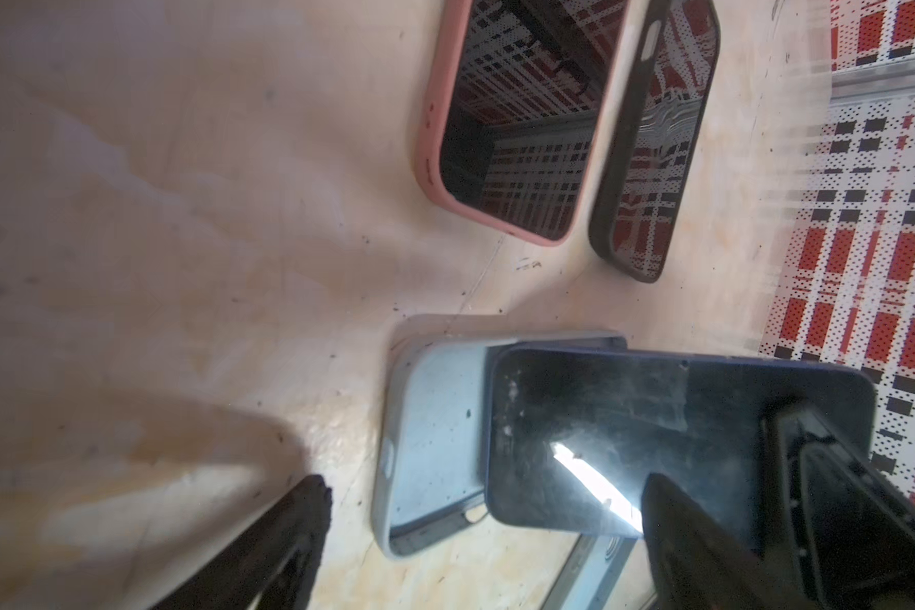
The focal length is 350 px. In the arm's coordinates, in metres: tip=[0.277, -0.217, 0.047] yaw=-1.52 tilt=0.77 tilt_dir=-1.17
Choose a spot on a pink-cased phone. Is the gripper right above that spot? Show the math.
Pink-cased phone: at (516, 116)
Where the gripper would land: (407, 435)
Gap right in the image ≈ 0.037 m
Gap up in the image ≈ 0.099 m
Image right, in the arm's axes = (cos(yaw), sin(yaw)) = (cos(-1.52), sin(-1.52)) = (0.051, -0.999)
Image up, in the arm's axes = (-sin(yaw), cos(yaw)) = (0.999, 0.051)
Move = gap right · image right + gap up · image up = 0.037 · (0.051, -0.999) + 0.099 · (0.999, 0.051) = (0.101, -0.032) m
Target = tip + move = (0.277, -0.217) + (0.101, -0.032) = (0.378, -0.249) m
Distance to move = √(0.101² + (-0.032)²) = 0.106 m
Lined up (within 0.02 m)? 0.106 ≥ 0.02, so no
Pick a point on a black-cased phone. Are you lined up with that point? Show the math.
Black-cased phone: at (657, 152)
Where the gripper would land: (407, 435)
Gap right in the image ≈ 0.141 m
Gap up in the image ≈ 0.100 m
Image right, in the arm's axes = (cos(yaw), sin(yaw)) = (cos(-1.52), sin(-1.52)) = (0.051, -0.999)
Image up, in the arm's axes = (-sin(yaw), cos(yaw)) = (0.999, 0.051)
Move = gap right · image right + gap up · image up = 0.141 · (0.051, -0.999) + 0.100 · (0.999, 0.051) = (0.107, -0.136) m
Target = tip + move = (0.277, -0.217) + (0.107, -0.136) = (0.384, -0.353) m
Distance to move = √(0.107² + (-0.136)²) = 0.173 m
Lined up (within 0.02 m)? 0.173 ≥ 0.02, so no
